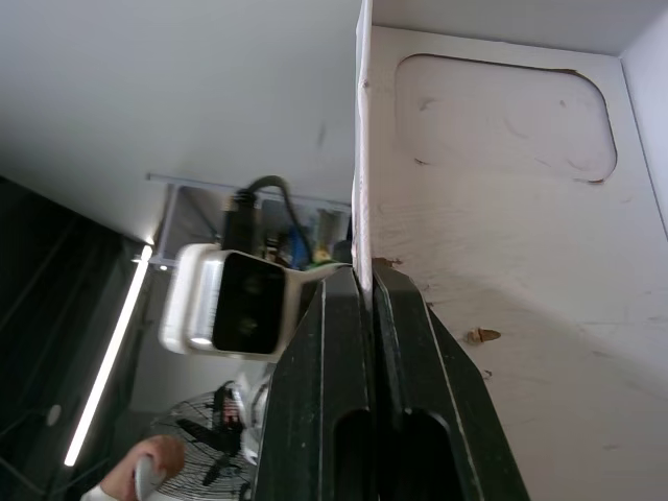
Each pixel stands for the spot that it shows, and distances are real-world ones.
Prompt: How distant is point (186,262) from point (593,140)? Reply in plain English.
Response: The distance from point (593,140) to point (186,262) is 16.9 cm.

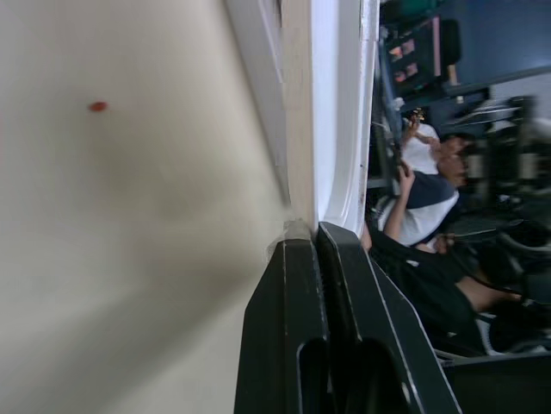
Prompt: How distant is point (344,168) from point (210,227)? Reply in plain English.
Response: The distance from point (210,227) to point (344,168) is 7.1 cm.

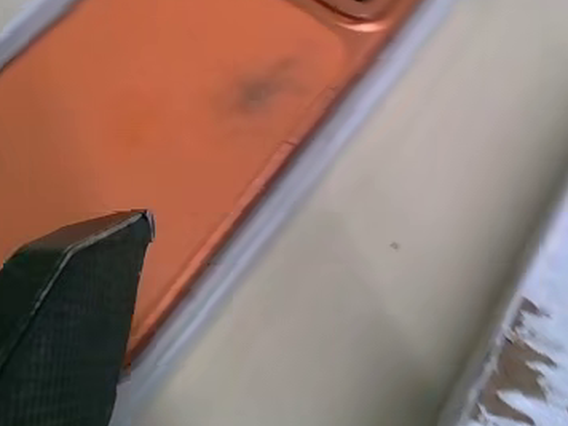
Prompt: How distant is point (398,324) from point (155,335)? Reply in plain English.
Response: The distance from point (155,335) to point (398,324) is 6.4 cm.

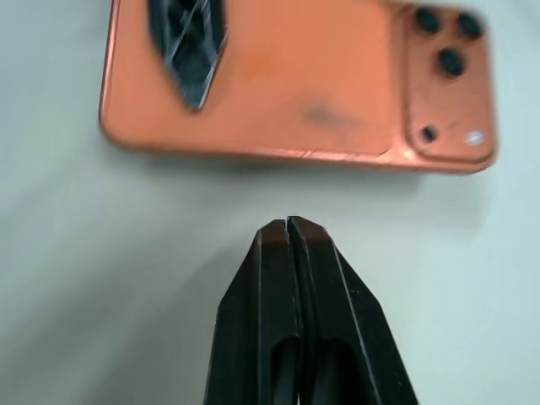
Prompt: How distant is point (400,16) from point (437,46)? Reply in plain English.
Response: The distance from point (437,46) to point (400,16) is 2.1 cm.

